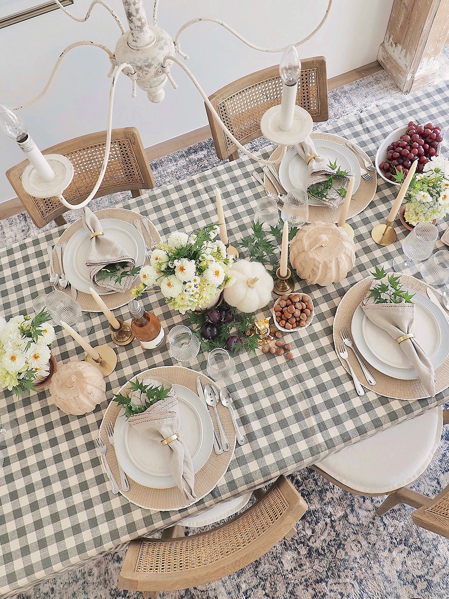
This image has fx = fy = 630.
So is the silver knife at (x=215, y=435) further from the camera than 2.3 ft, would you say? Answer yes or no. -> Yes.
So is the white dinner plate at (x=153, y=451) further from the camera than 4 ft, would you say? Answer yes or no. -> Yes.
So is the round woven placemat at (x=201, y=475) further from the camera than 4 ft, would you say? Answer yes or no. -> Yes.
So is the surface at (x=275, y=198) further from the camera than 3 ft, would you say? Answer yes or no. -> Yes.
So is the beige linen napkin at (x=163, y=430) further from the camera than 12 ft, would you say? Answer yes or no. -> No.
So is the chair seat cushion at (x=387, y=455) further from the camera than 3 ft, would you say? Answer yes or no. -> Yes.
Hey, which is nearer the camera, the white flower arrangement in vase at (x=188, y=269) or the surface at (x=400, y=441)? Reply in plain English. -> The white flower arrangement in vase at (x=188, y=269), by the look of it.
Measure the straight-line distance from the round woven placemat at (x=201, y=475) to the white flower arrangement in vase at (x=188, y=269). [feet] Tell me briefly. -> About 1.8 ft, straight-line.
